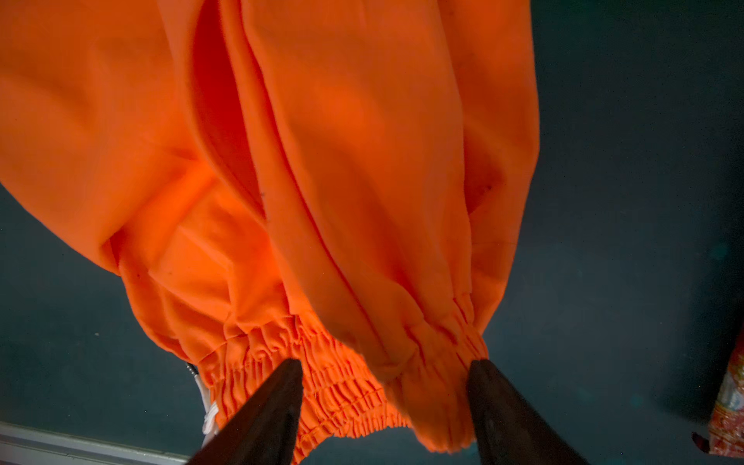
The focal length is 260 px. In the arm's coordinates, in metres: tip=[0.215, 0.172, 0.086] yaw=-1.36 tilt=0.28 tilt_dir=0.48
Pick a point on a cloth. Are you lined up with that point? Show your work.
Cloth: at (283, 159)
Spot straight below the gripper: (375, 378)
Offset right in the picture ≈ -0.036 m
Offset up in the picture ≈ 0.073 m
Picture right, in the arm's axes = (cos(yaw), sin(yaw)) = (cos(-1.36), sin(-1.36)) = (0.209, -0.978)
Picture up, in the arm's axes = (-sin(yaw), cos(yaw)) = (0.978, 0.209)
Move = offset right × picture right + offset up × picture up = -0.036 × (0.209, -0.978) + 0.073 × (0.978, 0.209) = (0.064, 0.050) m
New position = tip + move = (0.215, 0.172) + (0.064, 0.050) = (0.279, 0.222) m
Length of the move = √(0.064² + 0.050²) = 0.081 m
Lined up (within 0.02 m)? 0.081 ≥ 0.02, so no
